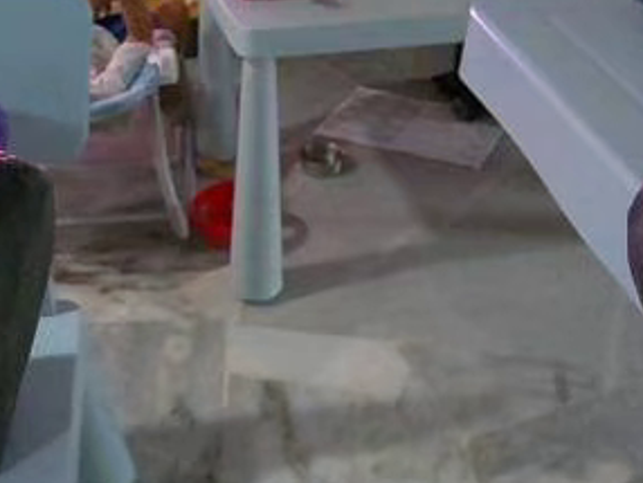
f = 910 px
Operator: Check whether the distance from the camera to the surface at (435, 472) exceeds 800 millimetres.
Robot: yes
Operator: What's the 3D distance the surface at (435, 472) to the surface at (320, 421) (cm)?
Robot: About 16.1 centimetres.
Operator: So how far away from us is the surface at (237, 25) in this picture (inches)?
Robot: Depth: 46.8 inches.
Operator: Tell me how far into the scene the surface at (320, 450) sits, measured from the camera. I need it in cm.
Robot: About 117.9 centimetres.
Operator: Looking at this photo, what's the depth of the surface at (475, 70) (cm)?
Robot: Its depth is about 49.1 centimetres.
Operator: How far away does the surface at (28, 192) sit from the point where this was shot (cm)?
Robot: Roughly 9.2 centimetres from the viewpoint.
